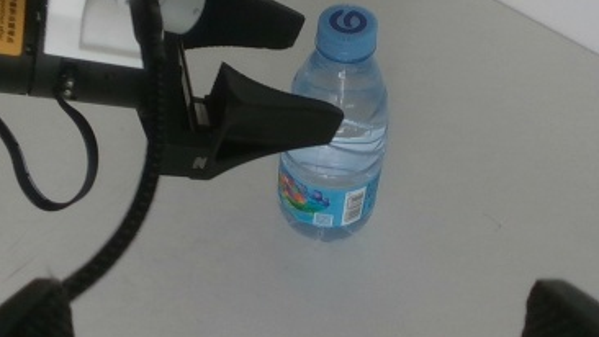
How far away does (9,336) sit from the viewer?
0.308ft

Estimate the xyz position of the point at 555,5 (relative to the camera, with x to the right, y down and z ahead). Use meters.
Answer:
(0.220, -0.141, 0.646)

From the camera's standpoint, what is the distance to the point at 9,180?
51.2 centimetres

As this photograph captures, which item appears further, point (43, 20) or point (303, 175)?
point (303, 175)

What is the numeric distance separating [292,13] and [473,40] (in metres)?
0.293

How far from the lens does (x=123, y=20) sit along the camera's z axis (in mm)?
277

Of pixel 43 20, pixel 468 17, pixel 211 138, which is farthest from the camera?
pixel 468 17

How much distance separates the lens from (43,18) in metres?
0.278

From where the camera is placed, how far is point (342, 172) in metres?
0.431

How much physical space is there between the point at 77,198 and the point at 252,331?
0.485 ft

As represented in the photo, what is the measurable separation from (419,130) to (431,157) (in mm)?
28

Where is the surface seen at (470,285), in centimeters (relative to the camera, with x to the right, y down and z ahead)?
(10.8, 7.4, 48.2)

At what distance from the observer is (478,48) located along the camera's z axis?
635 millimetres

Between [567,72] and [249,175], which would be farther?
[567,72]

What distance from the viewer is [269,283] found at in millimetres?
474

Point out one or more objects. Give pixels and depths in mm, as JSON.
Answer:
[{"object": "blue cap", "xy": [346, 36], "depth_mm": 371}]

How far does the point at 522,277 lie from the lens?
0.488 meters

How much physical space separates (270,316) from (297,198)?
74mm
